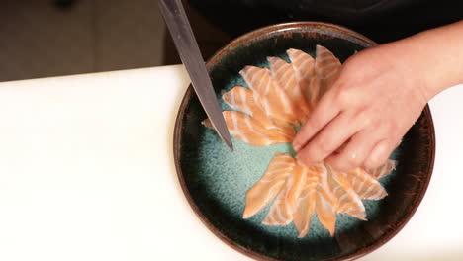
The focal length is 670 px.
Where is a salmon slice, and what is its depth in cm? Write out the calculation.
Pixel: (252, 130)
Edge pixels: (206, 119), (291, 140)
Span in the image = sqrt((291 - 206)**2 + (140 - 119)**2) = 88 px
Physical span ~ 8.7 cm
Distance = focal length * physical span / span in the image = 670 * 8.7 / 88 = 66.2 cm
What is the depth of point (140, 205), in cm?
68.3
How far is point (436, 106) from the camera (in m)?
0.710
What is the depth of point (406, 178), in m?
0.647
